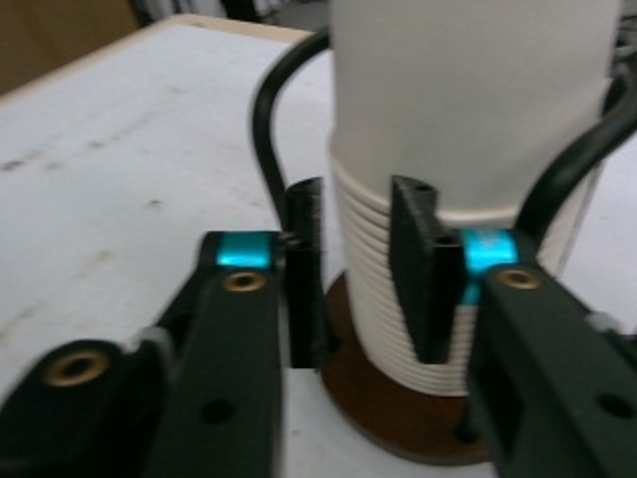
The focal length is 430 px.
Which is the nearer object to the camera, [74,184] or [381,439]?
[381,439]

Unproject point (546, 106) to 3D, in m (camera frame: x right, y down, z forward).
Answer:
(0.046, -0.027, 0.087)

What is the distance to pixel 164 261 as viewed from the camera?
25.9 cm

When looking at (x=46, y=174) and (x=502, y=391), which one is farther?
(x=46, y=174)

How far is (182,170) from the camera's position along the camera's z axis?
12.80 inches

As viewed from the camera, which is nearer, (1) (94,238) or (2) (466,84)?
(2) (466,84)

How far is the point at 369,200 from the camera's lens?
10.3 cm

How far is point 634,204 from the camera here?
23.4cm

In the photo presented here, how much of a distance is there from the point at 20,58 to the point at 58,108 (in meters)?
1.459

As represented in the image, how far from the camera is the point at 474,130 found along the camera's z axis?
3.51 inches

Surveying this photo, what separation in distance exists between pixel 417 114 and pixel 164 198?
9.79 inches

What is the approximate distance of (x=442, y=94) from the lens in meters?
0.086

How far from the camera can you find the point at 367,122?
0.333 feet

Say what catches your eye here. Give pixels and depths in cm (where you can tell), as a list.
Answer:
- black wire (269, 150)
- ribbed cup rims (363, 289): 14.4 cm

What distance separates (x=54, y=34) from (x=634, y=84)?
6.402ft

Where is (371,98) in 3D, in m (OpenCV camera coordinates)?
(0.012, -0.031, 0.097)

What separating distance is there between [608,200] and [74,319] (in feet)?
0.996

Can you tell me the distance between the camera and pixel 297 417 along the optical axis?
0.181m
